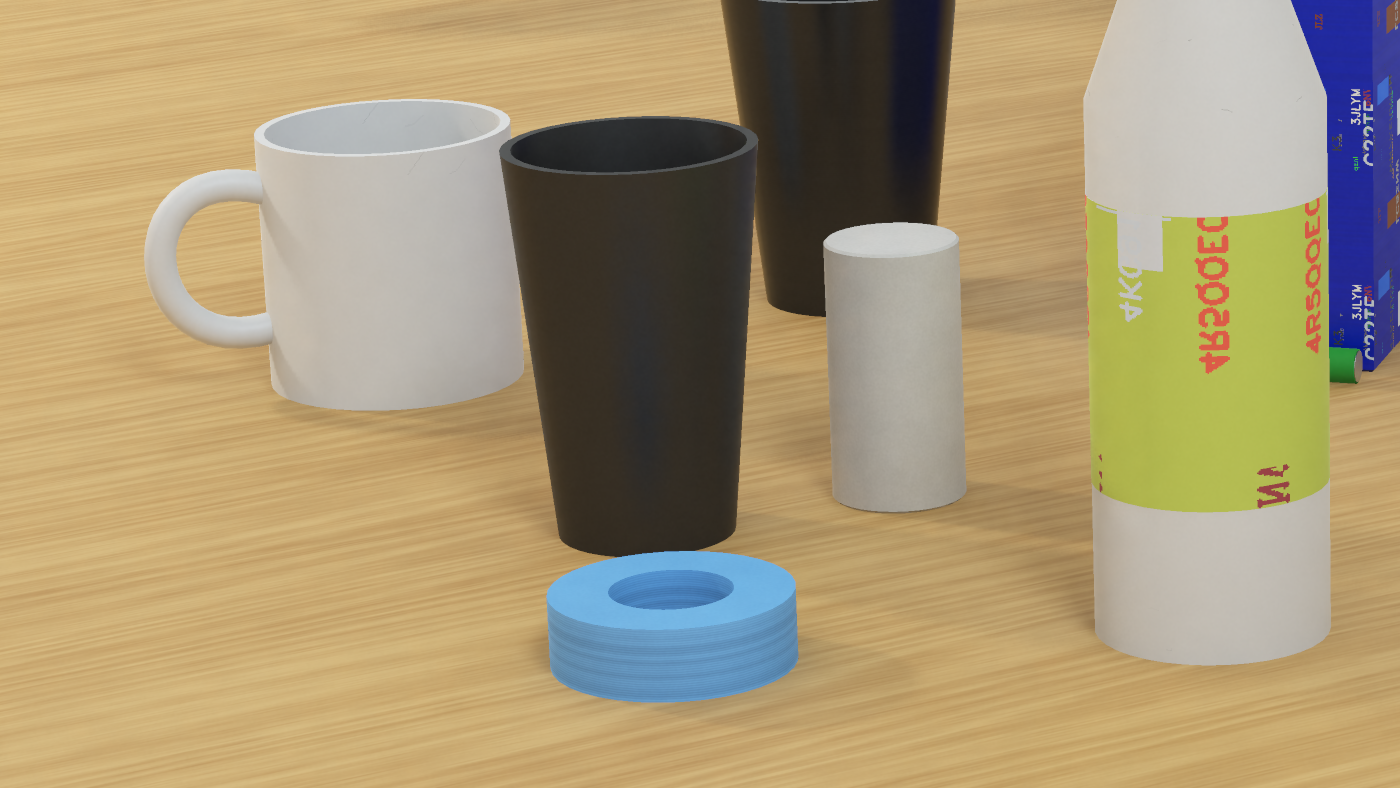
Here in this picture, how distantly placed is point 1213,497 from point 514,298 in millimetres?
347

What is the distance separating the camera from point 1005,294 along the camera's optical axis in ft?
5.05

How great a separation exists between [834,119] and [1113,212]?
0.34 metres

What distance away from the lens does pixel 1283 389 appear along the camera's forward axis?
1170 mm

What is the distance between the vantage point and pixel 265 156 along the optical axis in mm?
1440

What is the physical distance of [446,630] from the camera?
4.060 feet

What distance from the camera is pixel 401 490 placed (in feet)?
4.46

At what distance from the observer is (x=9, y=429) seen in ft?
4.72

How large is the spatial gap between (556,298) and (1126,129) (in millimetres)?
186

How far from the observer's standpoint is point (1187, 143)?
1.15m

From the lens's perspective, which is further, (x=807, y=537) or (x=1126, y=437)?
(x=807, y=537)

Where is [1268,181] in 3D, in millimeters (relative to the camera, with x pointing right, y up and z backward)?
(138, 52, -1154)

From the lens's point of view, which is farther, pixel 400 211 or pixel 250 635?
pixel 400 211

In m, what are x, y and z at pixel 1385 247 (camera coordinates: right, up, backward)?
(0.207, 0.044, -1.437)

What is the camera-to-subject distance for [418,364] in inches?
56.61

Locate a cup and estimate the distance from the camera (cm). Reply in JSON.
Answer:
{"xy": [637, 321], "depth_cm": 126.5}

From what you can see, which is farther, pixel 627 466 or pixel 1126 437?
pixel 627 466

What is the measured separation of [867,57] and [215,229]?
0.961ft
